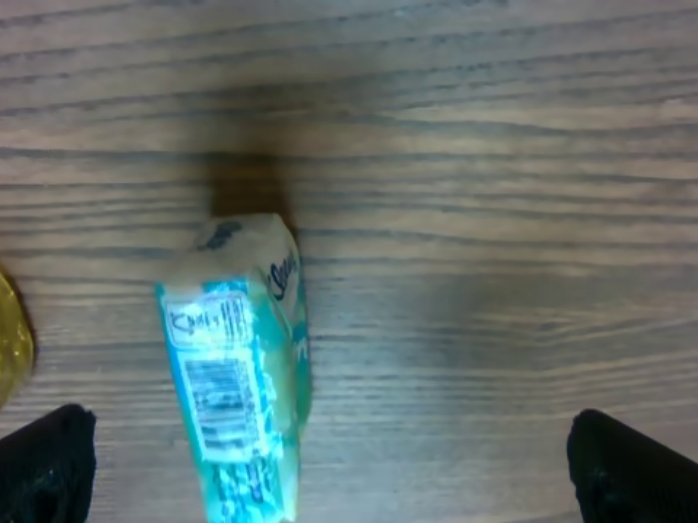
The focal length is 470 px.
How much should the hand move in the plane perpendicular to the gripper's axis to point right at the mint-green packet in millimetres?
Move 23 mm left and 24 mm up.
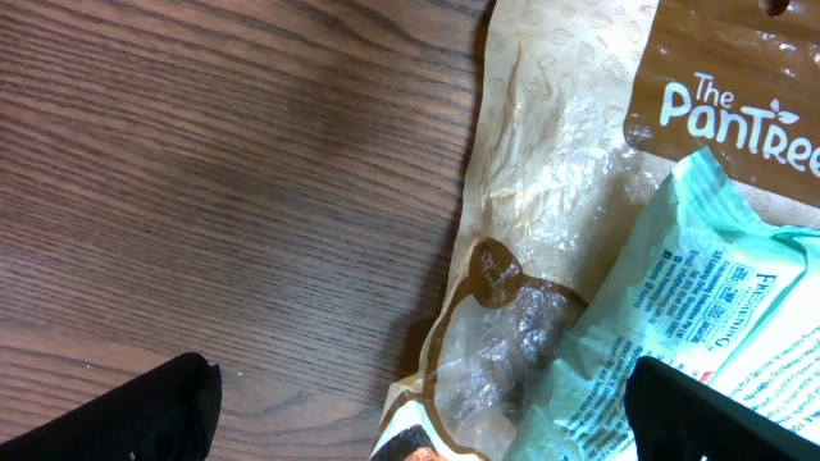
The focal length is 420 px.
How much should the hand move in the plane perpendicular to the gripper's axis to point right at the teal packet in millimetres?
Move 67 mm right and 25 mm up.
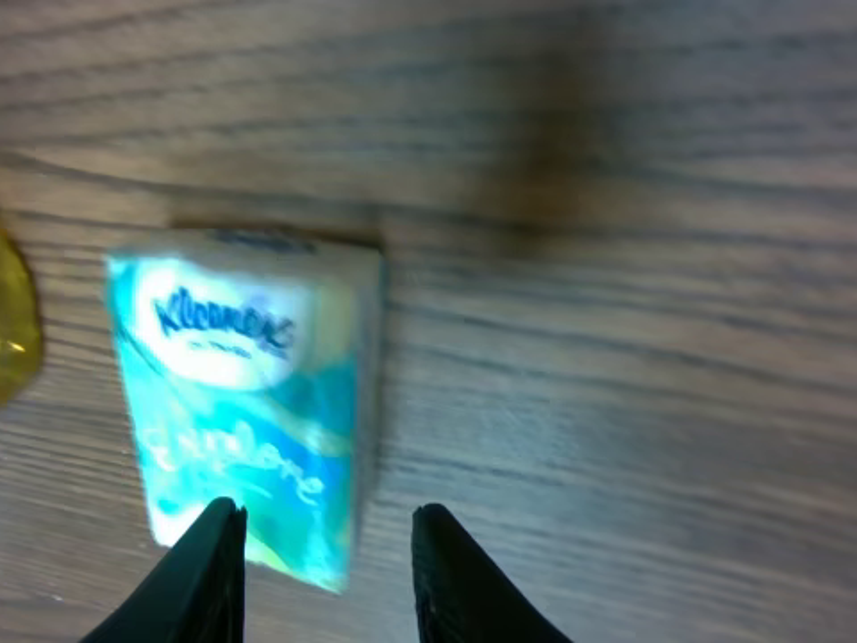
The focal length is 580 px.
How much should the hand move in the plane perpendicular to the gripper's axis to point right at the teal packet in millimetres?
Move 18 mm left and 28 mm up.
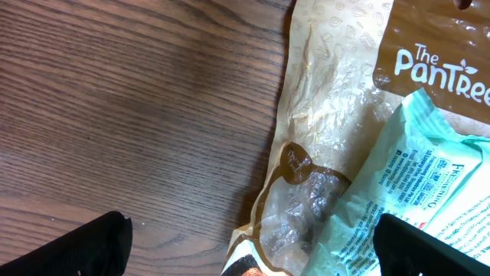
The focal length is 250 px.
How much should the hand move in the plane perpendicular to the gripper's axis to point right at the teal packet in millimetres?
Move 68 mm right and 22 mm up.
